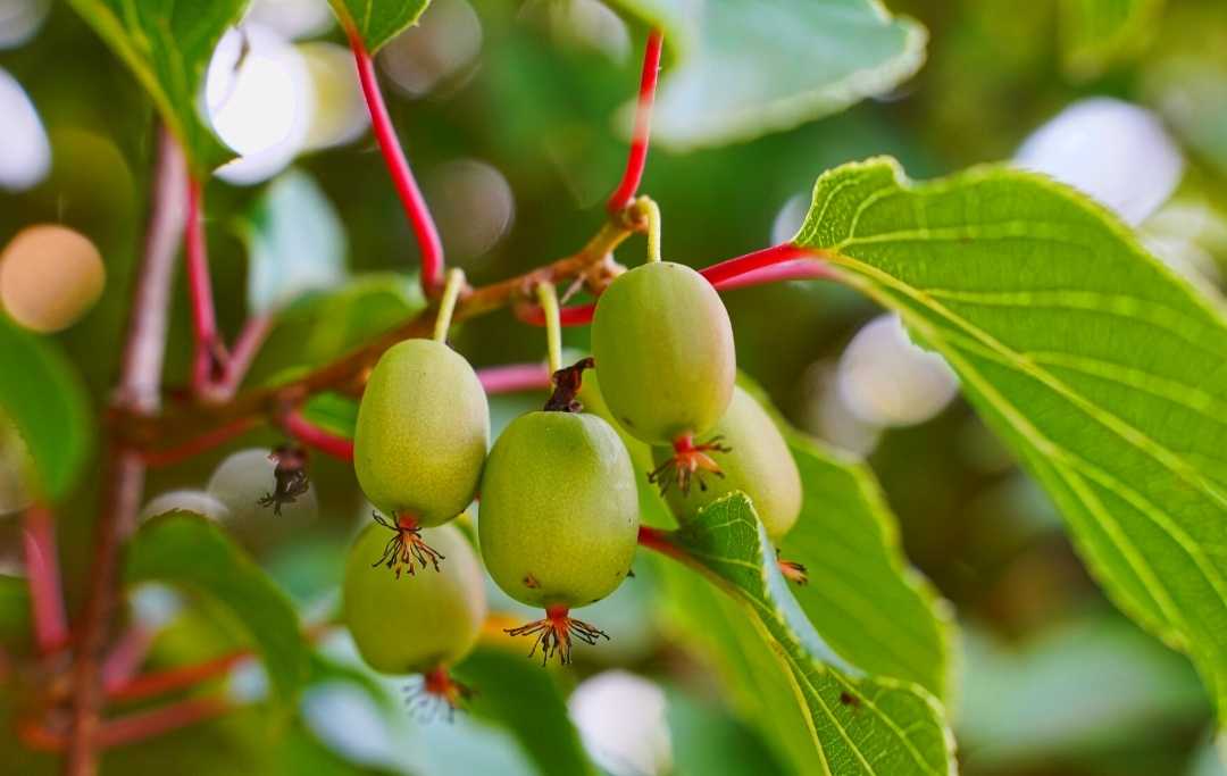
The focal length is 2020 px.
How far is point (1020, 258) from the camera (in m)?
0.26
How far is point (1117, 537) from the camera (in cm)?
27.9
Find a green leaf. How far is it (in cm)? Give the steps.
Pixel: (864, 575)
Opposite edges: (791, 430), (940, 698)
Size in pixels = √((940 - 791)² + (698 - 430)²) = 307 px
Actual size ≈ 5.0 cm
Depth = focal length × actual size / size in pixels = 2020 × 5.0 / 307 = 32.9 cm
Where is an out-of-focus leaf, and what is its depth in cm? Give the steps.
Pixel: (226, 583)
Opposite edges: (148, 522), (307, 662)
Size in pixels = √((307 - 148)² + (662 - 522)²) = 212 px
Actual size ≈ 3.6 cm
Depth = focal length × actual size / size in pixels = 2020 × 3.6 / 212 = 34.3 cm
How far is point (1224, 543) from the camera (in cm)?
26.4
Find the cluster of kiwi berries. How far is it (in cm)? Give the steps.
Pixel: (547, 474)
Opposite edges: (343, 599), (734, 364)
Size in pixels = √((734 - 343)² + (599 - 364)²) = 456 px
Actual size ≈ 5.5 cm
Depth = focal length × actual size / size in pixels = 2020 × 5.5 / 456 = 24.4 cm
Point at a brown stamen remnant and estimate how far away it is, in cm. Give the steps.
Pixel: (557, 634)
Opposite edges: (507, 634), (608, 634)
Size in pixels = 608 - 507 = 101 px
Actual size ≈ 1.3 cm
Depth = focal length × actual size / size in pixels = 2020 × 1.3 / 101 = 26.0 cm
